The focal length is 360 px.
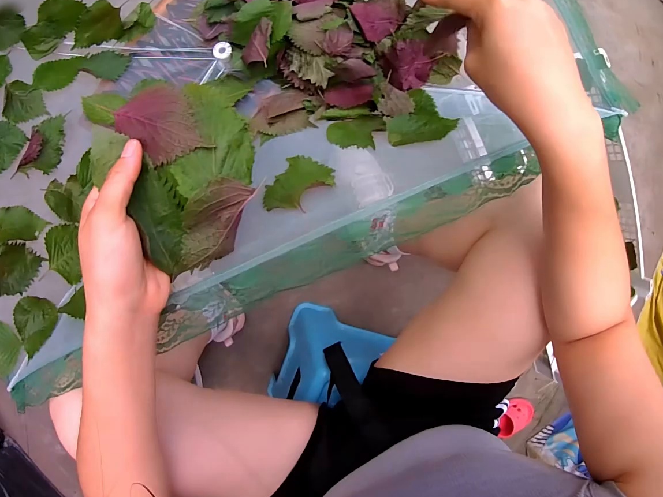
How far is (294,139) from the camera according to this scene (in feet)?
1.187

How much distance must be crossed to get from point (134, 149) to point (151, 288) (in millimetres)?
90

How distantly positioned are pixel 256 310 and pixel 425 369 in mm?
448

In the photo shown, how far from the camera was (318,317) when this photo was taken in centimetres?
74.1

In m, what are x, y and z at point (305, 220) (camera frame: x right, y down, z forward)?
(-0.019, -0.021, 0.269)

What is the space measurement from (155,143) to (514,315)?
0.354 m

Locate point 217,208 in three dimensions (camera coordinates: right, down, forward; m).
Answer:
(-0.072, -0.025, 0.214)

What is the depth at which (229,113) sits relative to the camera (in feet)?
0.705

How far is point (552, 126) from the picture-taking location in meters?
0.165

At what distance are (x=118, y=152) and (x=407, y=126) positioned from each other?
25.1 cm

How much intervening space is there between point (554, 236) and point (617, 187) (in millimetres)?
604

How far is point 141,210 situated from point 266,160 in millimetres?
156

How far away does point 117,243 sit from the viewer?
177mm

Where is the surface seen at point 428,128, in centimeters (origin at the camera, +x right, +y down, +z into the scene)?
(9.0, -11.4, 31.2)

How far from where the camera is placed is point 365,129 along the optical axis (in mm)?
341

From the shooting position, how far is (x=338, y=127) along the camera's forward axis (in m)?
0.354

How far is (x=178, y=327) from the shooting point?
0.260 m

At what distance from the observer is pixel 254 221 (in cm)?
28.6
